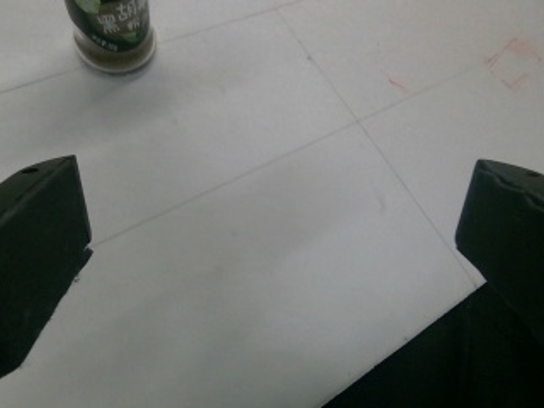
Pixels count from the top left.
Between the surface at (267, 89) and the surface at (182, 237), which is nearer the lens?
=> the surface at (182, 237)
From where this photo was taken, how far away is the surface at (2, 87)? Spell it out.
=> eighteen centimetres
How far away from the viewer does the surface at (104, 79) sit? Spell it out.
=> nineteen centimetres
